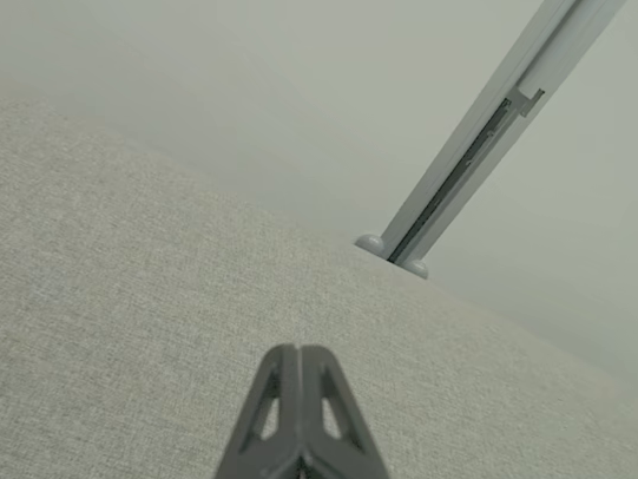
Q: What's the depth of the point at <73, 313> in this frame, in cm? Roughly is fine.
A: about 25 centimetres
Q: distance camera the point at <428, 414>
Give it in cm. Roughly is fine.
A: about 32 centimetres
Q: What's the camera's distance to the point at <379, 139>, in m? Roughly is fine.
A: about 0.76 metres
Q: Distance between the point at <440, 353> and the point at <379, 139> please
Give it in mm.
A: about 426 millimetres
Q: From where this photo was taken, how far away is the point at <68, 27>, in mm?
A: about 712 millimetres
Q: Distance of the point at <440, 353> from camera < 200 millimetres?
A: no
